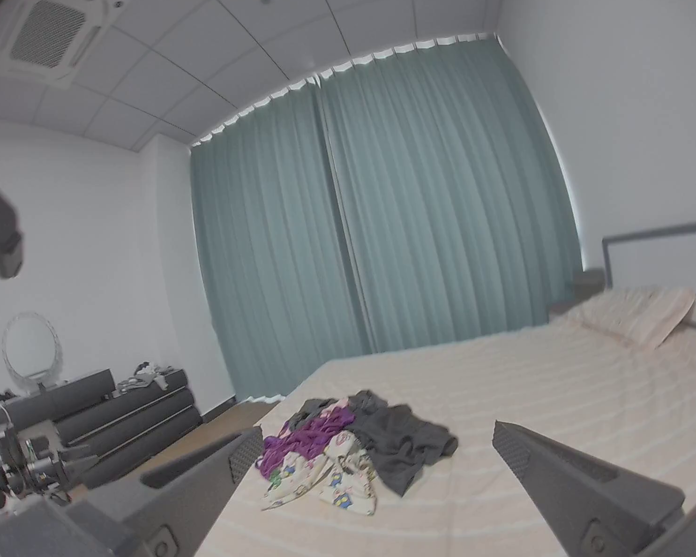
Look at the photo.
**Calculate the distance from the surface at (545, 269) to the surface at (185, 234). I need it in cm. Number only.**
319.3

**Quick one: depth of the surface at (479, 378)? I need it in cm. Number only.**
80.6

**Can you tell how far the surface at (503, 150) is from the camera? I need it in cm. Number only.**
148.9

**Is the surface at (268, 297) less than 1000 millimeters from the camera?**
no

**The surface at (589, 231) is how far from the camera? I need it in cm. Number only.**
118.3

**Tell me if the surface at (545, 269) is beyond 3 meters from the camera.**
no

